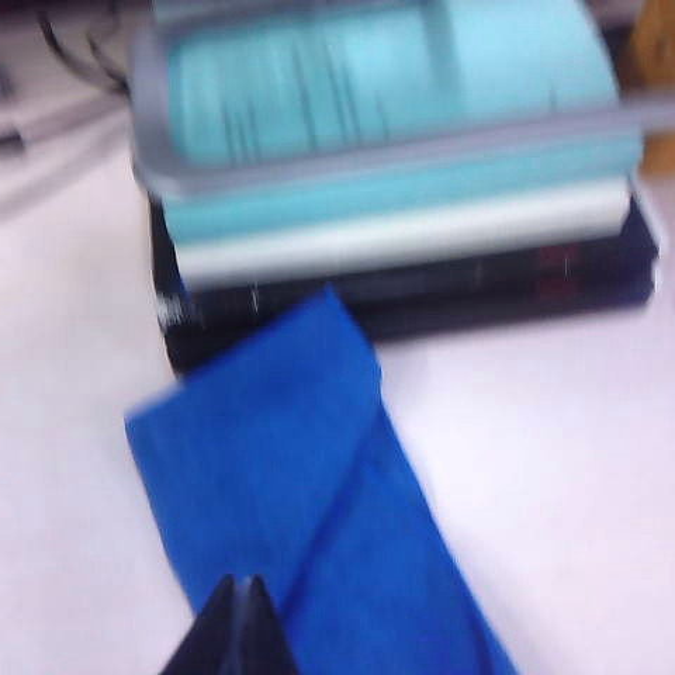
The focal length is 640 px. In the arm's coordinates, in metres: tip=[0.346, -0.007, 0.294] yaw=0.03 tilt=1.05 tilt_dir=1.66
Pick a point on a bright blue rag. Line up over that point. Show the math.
Bright blue rag: pixel (279, 477)
Going straight down, the gripper lands at: (335, 652)
Offset right in the picture ~ -0.030 m
Offset up in the picture ~ 0.086 m
Picture right, in the arm's axes = (cos(yaw), sin(yaw)) = (cos(0.03), sin(0.03)) = (1.000, 0.030)
Picture up, in the arm's axes = (-sin(yaw), cos(yaw)) = (-0.030, 1.000)
Move = offset right * picture right + offset up * picture up = -0.030 * (1.000, 0.030) + 0.086 * (-0.030, 1.000) = (-0.033, 0.085) m
New position = tip + move = (0.346, -0.007) + (-0.033, 0.085) = (0.313, 0.078) m
Length of the move = sqrt((-0.033)**2 + 0.085**2) = 0.091 m
Lined up already (within 0.02 m)? 0.091 >= 0.02, so no
